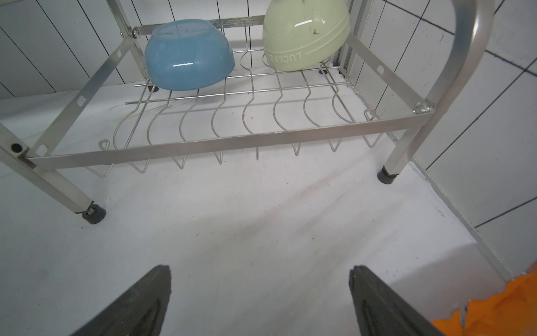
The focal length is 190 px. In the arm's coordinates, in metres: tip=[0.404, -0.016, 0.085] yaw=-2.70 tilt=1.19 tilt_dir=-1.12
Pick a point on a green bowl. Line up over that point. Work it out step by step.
Green bowl: pixel (306, 27)
Where the gripper would land: (264, 300)
Offset right in the picture ≈ 0.050 m
Offset up in the picture ≈ 0.227 m
Picture right, in the arm's axes = (cos(yaw), sin(yaw)) = (cos(-2.70), sin(-2.70)) = (-0.904, -0.427)
Picture up, in the arm's axes = (-sin(yaw), cos(yaw)) = (0.427, -0.904)
Move = offset right · picture right + offset up · picture up = 0.050 · (-0.904, -0.427) + 0.227 · (0.427, -0.904) = (0.052, -0.227) m
New position = tip + move = (0.404, -0.016) + (0.052, -0.227) = (0.456, -0.243) m
Length of the move = √(0.052² + (-0.227)²) = 0.233 m
Lined up before moving (within 0.02 m)? 0.233 ≥ 0.02, so no
